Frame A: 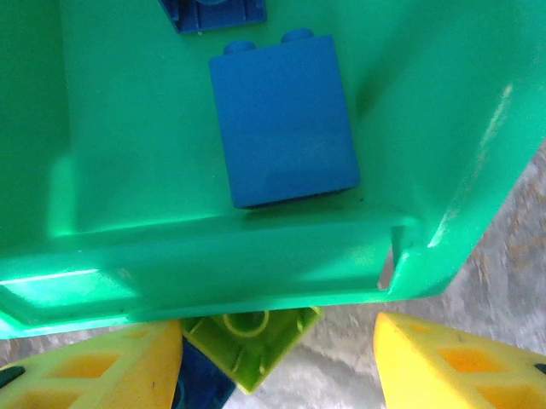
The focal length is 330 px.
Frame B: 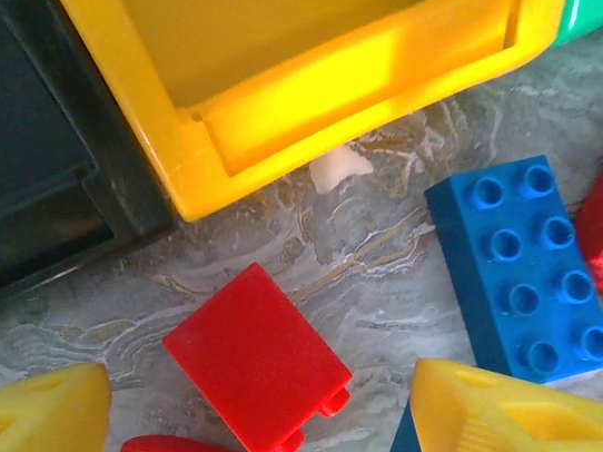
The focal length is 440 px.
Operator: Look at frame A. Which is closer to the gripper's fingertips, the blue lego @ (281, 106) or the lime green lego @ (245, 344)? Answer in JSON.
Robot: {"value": "lime green lego"}
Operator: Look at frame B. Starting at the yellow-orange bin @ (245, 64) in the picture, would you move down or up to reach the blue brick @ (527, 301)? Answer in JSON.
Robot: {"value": "down"}
